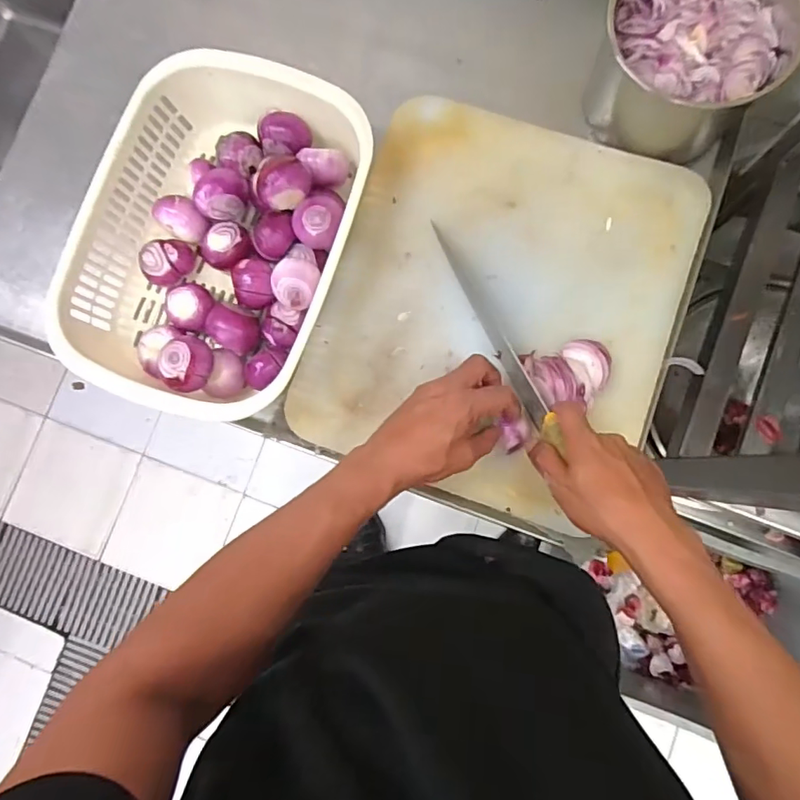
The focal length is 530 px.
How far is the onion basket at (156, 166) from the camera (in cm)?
54.5
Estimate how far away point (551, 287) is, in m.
0.533
